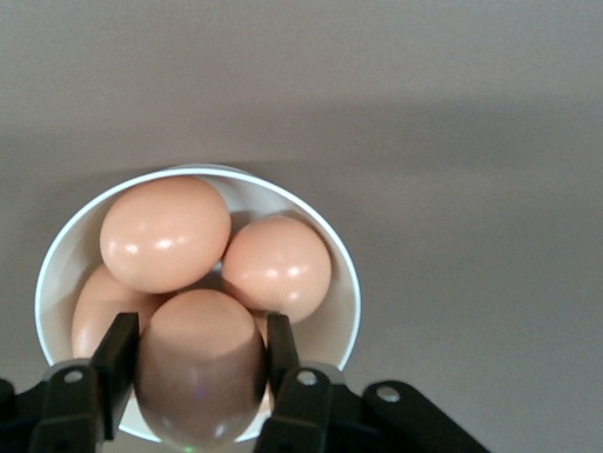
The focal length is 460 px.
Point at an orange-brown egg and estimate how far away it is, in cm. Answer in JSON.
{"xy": [276, 260], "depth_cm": 16.0}
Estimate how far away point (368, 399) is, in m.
0.106
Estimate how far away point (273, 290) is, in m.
0.159
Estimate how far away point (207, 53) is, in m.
0.181
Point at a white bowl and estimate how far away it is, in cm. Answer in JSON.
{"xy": [327, 335], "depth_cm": 17.9}
